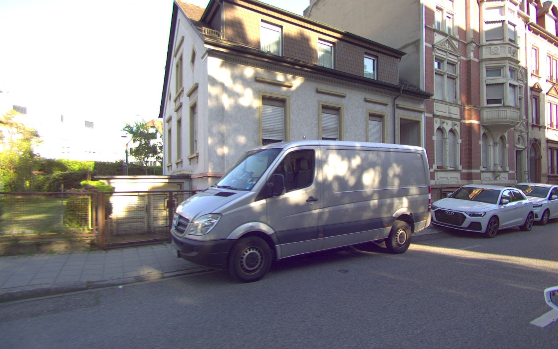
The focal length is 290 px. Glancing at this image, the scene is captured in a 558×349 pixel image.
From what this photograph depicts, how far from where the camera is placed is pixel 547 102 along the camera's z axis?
24.6 meters

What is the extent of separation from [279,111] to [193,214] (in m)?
7.73

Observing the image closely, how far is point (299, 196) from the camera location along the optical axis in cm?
486

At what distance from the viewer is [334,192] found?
5328 mm

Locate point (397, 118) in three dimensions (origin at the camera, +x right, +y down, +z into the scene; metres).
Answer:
(6.01, -2.89, 14.77)

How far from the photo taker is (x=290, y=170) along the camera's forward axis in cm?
589

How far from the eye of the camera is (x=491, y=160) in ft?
61.2

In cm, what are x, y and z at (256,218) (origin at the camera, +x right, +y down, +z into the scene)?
(-39, 63, 450)

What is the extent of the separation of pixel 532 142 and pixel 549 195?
1541cm

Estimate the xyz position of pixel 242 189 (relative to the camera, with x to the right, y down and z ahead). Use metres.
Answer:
(-0.61, 0.19, 4.51)

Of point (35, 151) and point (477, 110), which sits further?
point (477, 110)

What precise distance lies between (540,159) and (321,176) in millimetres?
27789

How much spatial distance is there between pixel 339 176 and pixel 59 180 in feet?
47.7

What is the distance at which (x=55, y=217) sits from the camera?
23.9ft

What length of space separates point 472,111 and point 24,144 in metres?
23.0

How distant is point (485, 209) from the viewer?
822cm

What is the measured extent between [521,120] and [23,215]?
29.5 metres

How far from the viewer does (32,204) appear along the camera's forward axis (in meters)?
10.3

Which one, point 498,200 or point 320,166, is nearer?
point 320,166

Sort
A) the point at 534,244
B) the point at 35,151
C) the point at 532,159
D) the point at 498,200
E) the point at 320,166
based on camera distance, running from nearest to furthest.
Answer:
the point at 320,166, the point at 534,244, the point at 498,200, the point at 35,151, the point at 532,159

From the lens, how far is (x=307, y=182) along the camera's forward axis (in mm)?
5099

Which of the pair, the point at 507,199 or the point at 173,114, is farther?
the point at 173,114

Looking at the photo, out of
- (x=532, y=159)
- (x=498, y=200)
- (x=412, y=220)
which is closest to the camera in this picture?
(x=412, y=220)
